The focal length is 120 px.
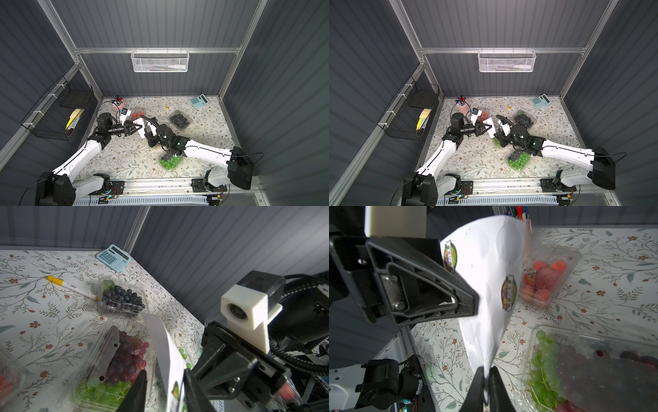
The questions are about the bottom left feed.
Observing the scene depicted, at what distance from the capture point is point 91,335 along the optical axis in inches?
12.48

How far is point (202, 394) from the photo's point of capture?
67 mm

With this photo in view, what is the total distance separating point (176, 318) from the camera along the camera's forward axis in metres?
0.624

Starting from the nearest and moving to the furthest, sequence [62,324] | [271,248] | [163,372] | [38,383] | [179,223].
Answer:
[163,372], [38,383], [62,324], [271,248], [179,223]

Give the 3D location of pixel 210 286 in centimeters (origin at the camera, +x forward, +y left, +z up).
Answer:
(71.5, -28.6, 12.5)

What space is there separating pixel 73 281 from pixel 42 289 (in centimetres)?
8.9

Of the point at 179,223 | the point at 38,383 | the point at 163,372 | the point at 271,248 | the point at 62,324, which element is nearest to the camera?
the point at 163,372

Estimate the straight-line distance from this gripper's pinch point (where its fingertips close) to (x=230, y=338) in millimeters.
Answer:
106

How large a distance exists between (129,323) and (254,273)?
378 millimetres

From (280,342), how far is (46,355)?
1.363 ft

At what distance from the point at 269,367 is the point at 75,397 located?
28.3 centimetres

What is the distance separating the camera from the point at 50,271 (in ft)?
1.192

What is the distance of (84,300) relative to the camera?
371 mm

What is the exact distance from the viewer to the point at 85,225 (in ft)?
1.637

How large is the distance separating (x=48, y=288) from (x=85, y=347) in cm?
19.7

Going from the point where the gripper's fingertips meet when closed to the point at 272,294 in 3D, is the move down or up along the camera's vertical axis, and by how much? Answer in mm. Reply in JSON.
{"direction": "up", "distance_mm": 61}

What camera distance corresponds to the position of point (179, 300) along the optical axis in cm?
82.1

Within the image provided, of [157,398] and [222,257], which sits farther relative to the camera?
[222,257]

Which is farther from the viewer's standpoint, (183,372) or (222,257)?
(222,257)

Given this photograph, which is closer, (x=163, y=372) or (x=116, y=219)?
(x=163, y=372)

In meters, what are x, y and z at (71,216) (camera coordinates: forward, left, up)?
(0.437, 0.355, 0.326)

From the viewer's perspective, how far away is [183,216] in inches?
25.48

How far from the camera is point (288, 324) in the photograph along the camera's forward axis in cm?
14.7

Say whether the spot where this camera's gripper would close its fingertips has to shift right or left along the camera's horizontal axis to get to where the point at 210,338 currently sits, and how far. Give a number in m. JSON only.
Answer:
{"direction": "right", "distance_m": 0.067}

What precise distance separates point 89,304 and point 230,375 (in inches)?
16.10

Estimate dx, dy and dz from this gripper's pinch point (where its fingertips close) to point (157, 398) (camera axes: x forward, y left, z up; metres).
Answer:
(0.220, 0.019, -0.180)

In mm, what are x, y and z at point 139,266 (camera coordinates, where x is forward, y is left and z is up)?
(748, 162, 254)
